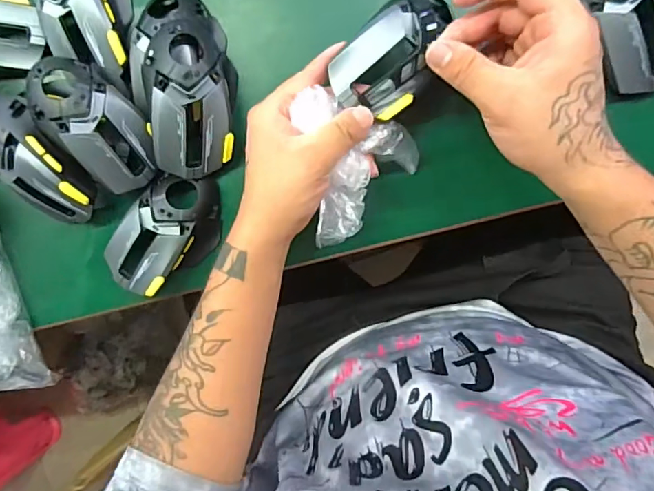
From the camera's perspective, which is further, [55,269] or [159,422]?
[55,269]

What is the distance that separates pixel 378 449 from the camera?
345 millimetres

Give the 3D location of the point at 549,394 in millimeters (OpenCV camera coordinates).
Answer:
(146, 98, 357)

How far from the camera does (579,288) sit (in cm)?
51.4

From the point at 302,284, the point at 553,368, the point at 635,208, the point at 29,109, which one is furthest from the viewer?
the point at 302,284

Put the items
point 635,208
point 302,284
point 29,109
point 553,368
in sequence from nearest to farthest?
point 635,208 < point 29,109 < point 553,368 < point 302,284

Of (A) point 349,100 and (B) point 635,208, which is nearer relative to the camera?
(B) point 635,208

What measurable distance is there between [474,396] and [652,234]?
14.7cm

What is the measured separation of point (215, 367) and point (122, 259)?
12.6 cm

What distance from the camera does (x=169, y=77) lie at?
1.112ft

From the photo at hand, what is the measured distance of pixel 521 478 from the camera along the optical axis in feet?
0.926

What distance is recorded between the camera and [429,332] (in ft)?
1.471

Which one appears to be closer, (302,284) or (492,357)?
(492,357)

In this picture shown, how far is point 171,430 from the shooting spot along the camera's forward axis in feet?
1.155

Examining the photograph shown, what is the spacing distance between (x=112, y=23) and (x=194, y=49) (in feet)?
0.239

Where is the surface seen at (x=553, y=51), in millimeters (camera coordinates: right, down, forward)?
(128, -113, 290)

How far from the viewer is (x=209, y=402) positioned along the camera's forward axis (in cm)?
35.6

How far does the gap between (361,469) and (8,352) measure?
318 mm

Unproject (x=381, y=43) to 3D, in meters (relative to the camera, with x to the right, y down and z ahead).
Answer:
(0.037, -0.145, 0.344)

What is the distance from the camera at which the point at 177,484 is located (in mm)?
344

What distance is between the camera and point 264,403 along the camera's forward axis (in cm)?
52.9

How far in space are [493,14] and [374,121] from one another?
100mm

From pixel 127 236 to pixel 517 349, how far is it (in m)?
0.323
